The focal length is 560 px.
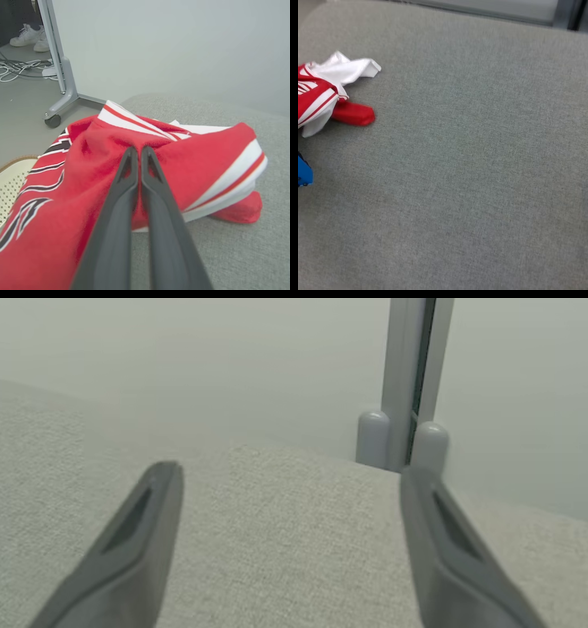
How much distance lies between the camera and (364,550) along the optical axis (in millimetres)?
292

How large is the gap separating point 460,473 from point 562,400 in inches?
5.73

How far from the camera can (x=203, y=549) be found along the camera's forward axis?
0.952 feet

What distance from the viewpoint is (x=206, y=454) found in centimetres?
38.0

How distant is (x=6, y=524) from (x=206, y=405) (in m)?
0.48

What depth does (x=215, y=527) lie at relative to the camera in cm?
30.6

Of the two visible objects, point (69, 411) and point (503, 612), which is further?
point (69, 411)

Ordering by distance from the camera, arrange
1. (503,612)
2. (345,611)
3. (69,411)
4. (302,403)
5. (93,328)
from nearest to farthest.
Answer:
1. (503,612)
2. (345,611)
3. (69,411)
4. (302,403)
5. (93,328)

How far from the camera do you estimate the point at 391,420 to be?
658mm

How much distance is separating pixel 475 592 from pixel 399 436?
1.964 feet

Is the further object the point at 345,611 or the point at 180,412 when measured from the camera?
the point at 180,412

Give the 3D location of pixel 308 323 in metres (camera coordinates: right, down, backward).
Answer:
(0.016, -0.163, -0.635)

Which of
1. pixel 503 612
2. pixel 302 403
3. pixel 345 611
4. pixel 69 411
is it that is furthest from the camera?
pixel 302 403

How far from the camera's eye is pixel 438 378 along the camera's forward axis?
0.60 meters

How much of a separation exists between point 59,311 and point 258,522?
2.108ft

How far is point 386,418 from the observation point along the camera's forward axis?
0.66 metres

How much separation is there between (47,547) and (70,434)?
0.435 ft

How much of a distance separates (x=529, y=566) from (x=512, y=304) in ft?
1.08

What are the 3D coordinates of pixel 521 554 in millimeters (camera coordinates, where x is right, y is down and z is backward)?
(122, 49, -297)

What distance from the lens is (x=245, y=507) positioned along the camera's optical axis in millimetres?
324

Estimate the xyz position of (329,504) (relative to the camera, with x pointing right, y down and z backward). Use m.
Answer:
(0.020, 0.024, -0.331)

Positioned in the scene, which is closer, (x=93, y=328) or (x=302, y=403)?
(x=302, y=403)

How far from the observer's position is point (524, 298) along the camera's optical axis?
0.52 meters
